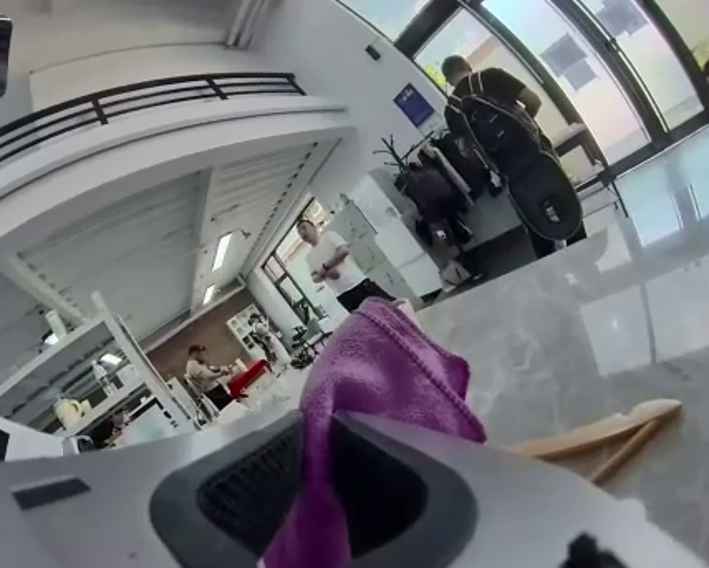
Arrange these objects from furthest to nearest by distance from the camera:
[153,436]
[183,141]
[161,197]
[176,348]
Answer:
1. [176,348]
2. [161,197]
3. [183,141]
4. [153,436]

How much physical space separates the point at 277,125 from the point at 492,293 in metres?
2.49

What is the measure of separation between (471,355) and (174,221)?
3.16 meters

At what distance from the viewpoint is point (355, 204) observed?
3.14 metres

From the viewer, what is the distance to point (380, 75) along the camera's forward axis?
8.098ft

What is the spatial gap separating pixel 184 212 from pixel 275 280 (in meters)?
2.82

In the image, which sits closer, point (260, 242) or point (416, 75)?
point (416, 75)

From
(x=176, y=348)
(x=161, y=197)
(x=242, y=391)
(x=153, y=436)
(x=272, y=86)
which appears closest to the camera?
(x=153, y=436)

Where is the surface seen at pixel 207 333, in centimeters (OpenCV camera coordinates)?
(-300.1, 103.3, 455.3)

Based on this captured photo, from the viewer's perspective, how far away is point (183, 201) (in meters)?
2.27

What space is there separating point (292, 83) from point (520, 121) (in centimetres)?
327.6

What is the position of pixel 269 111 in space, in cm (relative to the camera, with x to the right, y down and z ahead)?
(-78.8, -169.6, 206.9)

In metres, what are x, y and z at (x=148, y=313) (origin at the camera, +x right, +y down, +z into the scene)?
(-3.782, 0.549, 3.681)

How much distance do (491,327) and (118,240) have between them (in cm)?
306.0

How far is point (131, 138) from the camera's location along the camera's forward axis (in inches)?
46.04

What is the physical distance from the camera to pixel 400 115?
2.60 meters

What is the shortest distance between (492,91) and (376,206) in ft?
6.45

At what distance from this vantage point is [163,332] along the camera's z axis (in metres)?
4.11

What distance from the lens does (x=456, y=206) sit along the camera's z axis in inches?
92.23

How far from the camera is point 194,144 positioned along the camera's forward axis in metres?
1.53

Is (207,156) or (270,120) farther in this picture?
(270,120)

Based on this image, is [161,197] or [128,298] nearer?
[161,197]

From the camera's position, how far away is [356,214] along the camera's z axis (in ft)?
10.45
